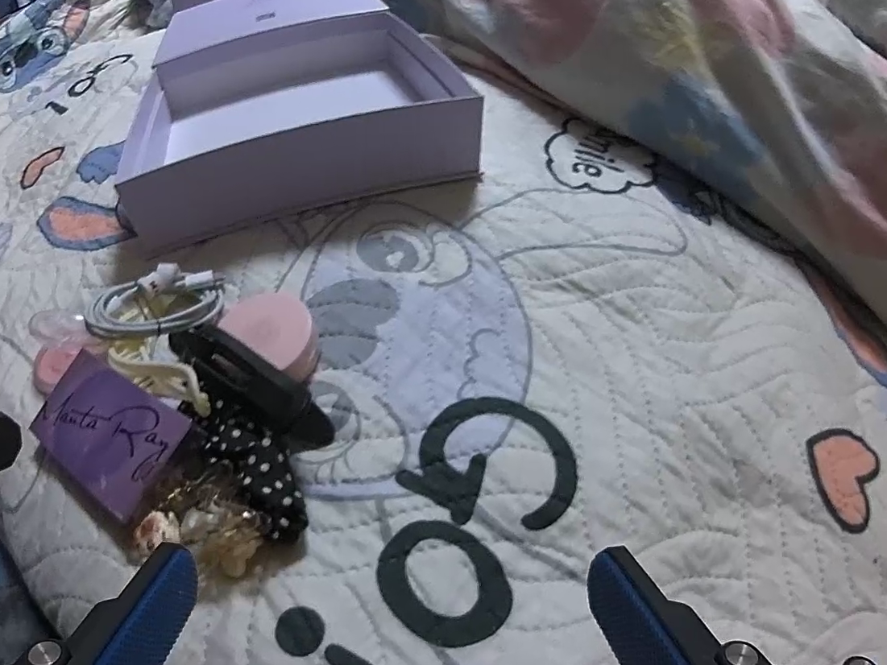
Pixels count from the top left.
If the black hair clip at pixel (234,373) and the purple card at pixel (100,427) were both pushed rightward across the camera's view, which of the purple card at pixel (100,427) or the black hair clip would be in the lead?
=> the black hair clip
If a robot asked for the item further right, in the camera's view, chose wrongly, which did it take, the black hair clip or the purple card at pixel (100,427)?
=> the purple card
